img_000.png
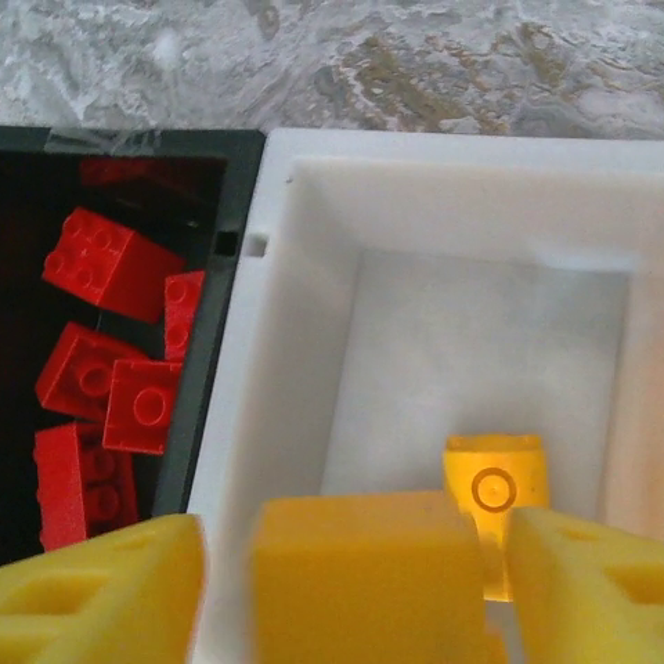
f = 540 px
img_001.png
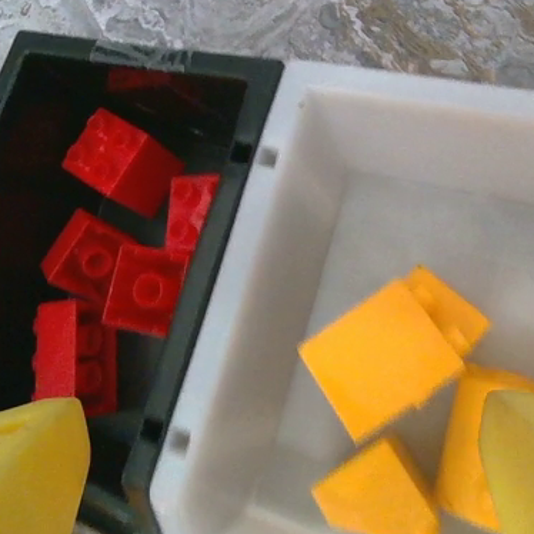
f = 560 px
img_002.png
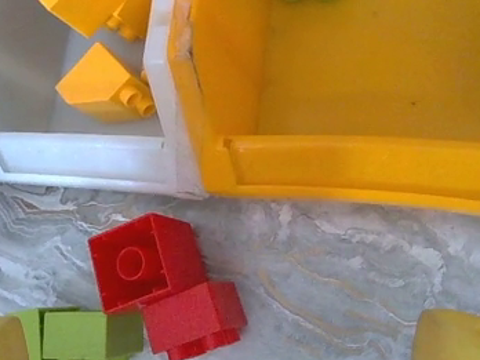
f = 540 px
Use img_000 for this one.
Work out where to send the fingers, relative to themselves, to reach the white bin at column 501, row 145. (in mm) Looks like 37 mm to the right, 57 mm up and 71 mm forward.
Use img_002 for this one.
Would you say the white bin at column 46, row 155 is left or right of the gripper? My answer: left.
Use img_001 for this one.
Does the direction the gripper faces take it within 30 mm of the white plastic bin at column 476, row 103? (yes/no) No
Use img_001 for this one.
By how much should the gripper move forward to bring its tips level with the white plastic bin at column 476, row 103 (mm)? Looks like 90 mm.
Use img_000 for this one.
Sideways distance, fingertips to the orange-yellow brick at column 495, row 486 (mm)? 44 mm to the right, approximately.
